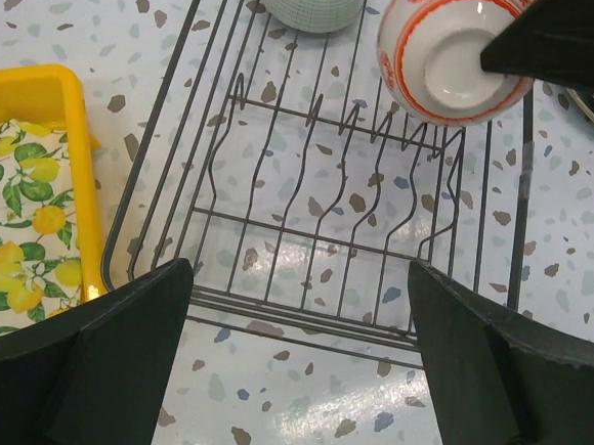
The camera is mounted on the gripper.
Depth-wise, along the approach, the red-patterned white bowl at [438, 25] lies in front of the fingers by 145 mm.
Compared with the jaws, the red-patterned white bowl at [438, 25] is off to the right.
